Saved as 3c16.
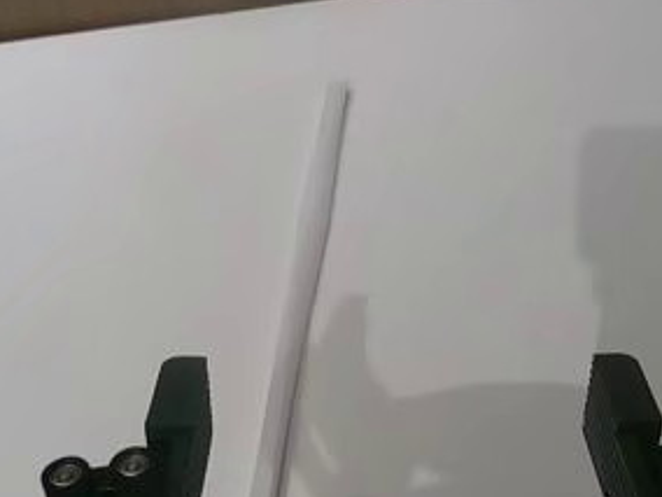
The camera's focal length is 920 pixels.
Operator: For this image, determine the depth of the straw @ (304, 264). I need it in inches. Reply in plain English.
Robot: The straw @ (304, 264) sits about 11.4 inches away.
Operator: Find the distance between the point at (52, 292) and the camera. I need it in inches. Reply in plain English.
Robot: The point at (52, 292) sits about 11.3 inches away.
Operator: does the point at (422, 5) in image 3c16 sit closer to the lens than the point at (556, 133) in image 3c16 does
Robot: No.
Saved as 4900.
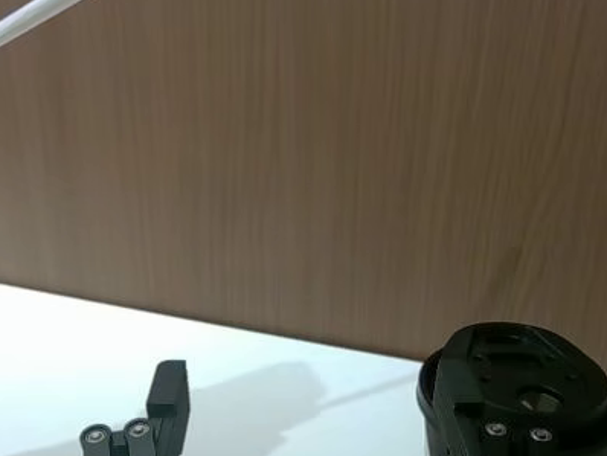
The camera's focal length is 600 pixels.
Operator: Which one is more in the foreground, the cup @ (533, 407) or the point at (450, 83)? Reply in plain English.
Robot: The cup @ (533, 407) is the nearer one.
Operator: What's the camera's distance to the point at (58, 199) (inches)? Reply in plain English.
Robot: It's roughly 20.4 inches from the lens.
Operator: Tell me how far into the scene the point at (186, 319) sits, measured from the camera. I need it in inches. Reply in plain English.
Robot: Roughly 20.6 inches.
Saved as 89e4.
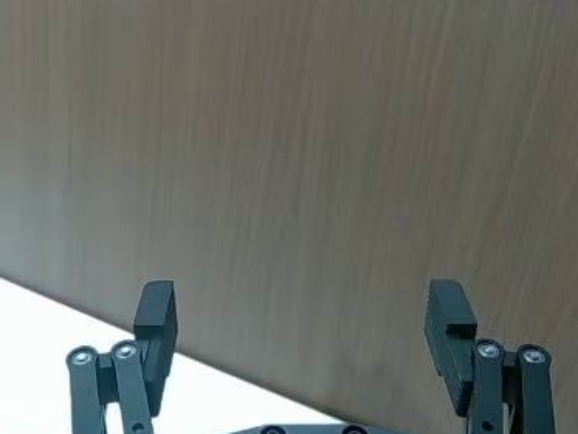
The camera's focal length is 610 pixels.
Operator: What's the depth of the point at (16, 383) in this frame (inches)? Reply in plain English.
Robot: 18.1 inches or so.
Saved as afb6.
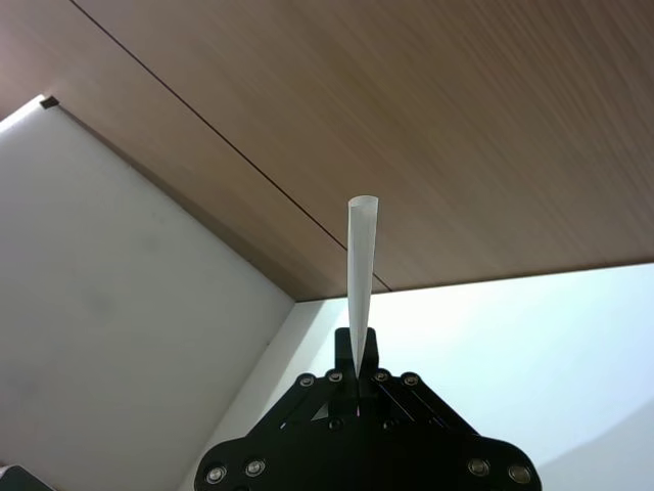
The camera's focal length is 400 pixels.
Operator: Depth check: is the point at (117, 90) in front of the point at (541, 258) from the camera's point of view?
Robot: No.
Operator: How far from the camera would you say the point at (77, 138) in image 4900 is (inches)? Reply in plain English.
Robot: Looks like 19.3 inches.
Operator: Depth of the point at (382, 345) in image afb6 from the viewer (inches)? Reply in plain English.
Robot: Approximately 24.0 inches.
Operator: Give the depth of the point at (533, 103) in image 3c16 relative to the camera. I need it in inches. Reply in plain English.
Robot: Estimated at 13.7 inches.
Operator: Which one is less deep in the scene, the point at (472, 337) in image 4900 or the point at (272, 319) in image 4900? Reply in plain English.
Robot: The point at (472, 337) in image 4900 is closer to the camera.
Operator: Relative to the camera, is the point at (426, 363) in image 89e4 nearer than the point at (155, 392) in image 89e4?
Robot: No.
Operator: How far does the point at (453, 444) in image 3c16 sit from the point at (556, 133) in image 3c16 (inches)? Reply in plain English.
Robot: Around 5.6 inches, point to point.
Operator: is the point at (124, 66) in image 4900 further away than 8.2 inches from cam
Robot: Yes.
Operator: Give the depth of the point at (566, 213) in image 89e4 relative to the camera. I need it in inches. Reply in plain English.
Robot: About 14.5 inches.
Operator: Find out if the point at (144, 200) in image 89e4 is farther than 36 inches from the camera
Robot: No.
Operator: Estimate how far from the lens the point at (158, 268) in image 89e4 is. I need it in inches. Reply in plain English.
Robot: I'd say 20.0 inches.
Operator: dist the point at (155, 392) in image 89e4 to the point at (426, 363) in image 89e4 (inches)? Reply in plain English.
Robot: Roughly 12.8 inches.
